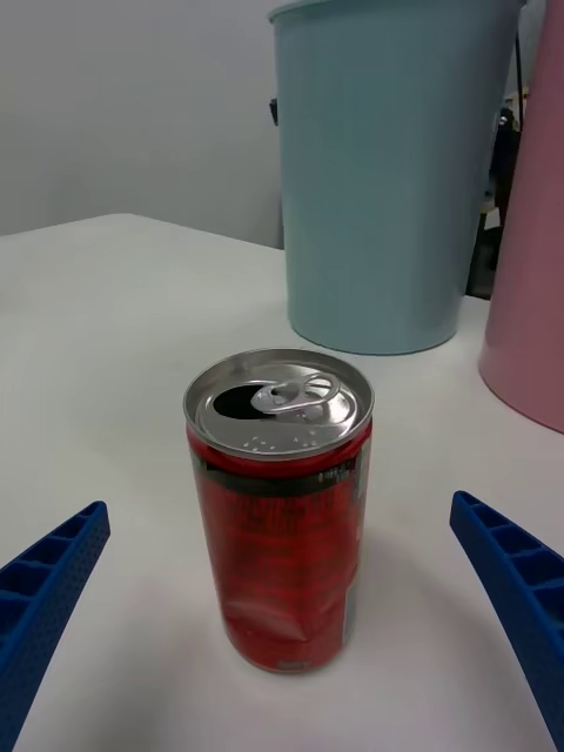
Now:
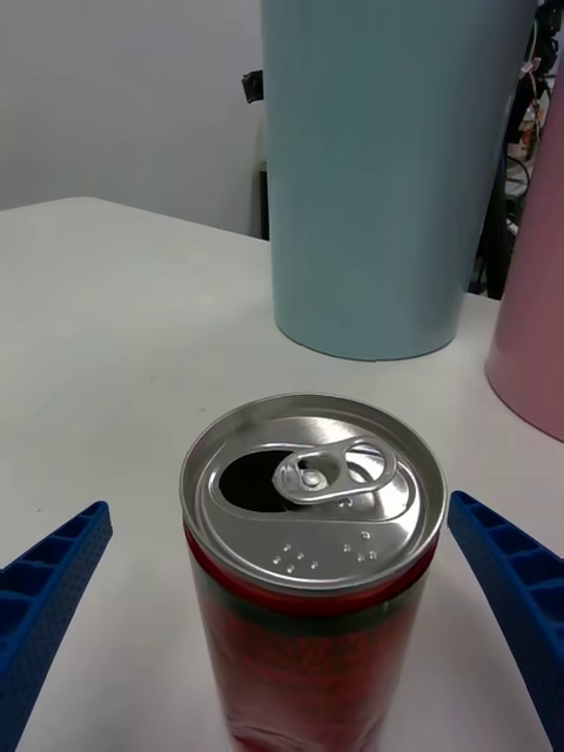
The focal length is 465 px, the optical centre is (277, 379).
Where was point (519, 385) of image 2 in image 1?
[504, 376]
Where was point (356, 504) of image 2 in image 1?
[308, 415]
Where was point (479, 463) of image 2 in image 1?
[462, 442]
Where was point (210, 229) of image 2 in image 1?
[235, 241]
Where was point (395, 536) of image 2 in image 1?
[333, 433]
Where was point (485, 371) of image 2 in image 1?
[478, 366]
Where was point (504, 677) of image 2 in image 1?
[460, 605]
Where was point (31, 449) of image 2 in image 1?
[70, 422]
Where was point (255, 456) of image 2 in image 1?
[241, 388]
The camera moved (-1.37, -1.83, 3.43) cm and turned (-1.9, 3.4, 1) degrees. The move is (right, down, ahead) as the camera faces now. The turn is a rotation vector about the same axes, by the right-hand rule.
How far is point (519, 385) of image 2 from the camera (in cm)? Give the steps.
In image 1: (504, 376)
Lens distortion: small
Corrected for the turn = (504, 376) rotated by (1.9, -3.4, -1) degrees = (471, 357)
Parallax in x = 471 - 519 = -48 px
Pixels from centre = 471 - 277 = 194 px
Depth = (focal length * move right - pixels from centre * move ahead) / parallax = (465 * (-1.37) - 194 * 3.43) / (-48) = (-637.05 - 665.42) / (-48) = -1302.47 / (-48) = 27.1 cm
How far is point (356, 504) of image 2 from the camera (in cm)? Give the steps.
In image 1: (308, 415)
Lens distortion: small
Corrected for the turn = (308, 415) rotated by (1.9, -3.4, -1) degrees = (281, 399)
Parallax in y = 399 - 504 = -105 px
Pixels from centre = 399 - 379 = 20 px
Depth = (focal length * move down - pixels from centre * move ahead) / parallax = (465 * (-1.83) - 20 * 3.43) / (-105) = (-850.95 - 68.6) / (-105) = -919.55 / (-105) = 8.8 cm
